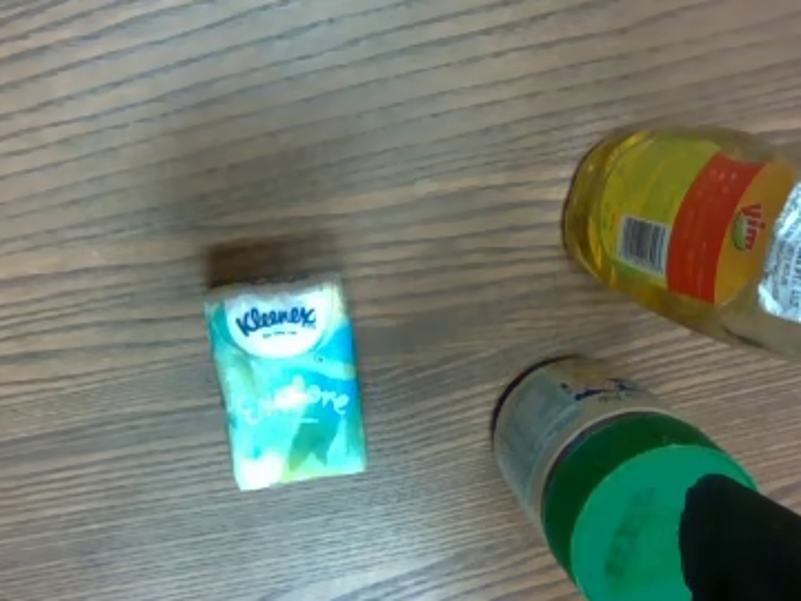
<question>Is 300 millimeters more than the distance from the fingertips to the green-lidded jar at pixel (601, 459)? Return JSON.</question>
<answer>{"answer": true}</answer>
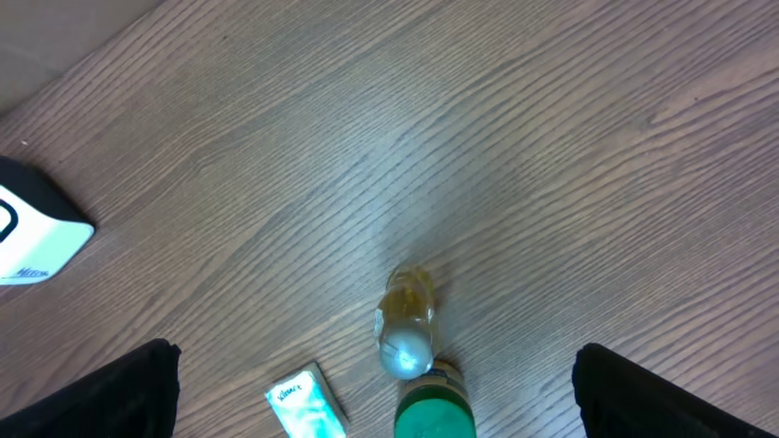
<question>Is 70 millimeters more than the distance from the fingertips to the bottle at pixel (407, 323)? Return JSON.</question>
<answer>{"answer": false}</answer>
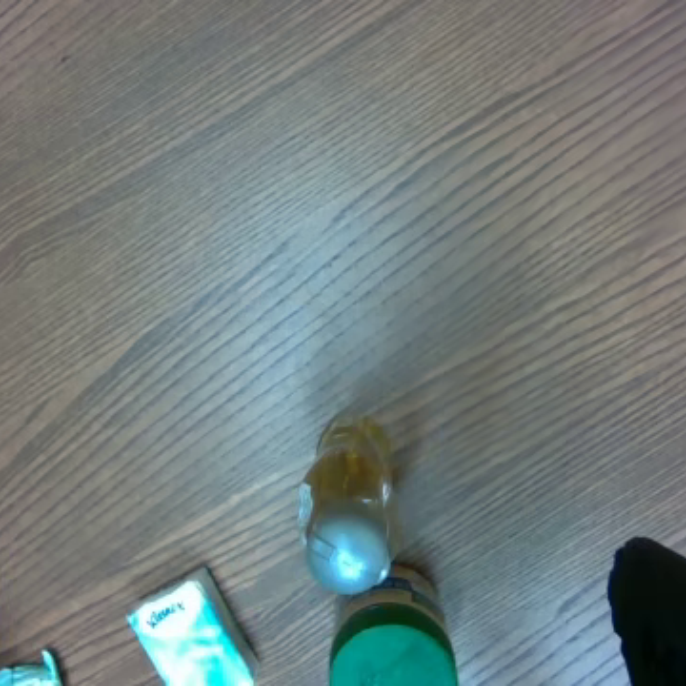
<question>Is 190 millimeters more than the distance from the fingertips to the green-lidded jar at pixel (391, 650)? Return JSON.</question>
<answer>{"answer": false}</answer>
